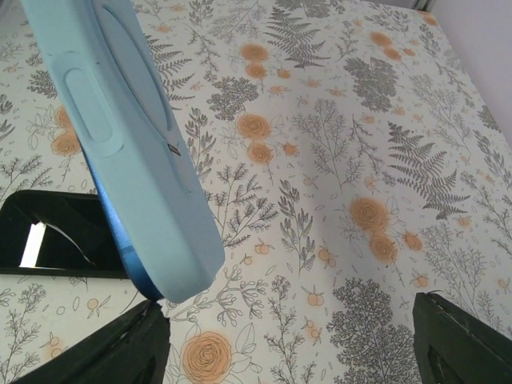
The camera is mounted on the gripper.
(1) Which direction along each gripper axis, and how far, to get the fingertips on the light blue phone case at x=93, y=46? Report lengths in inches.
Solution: 2.0 to the left / 2.7 up / 0.7 forward
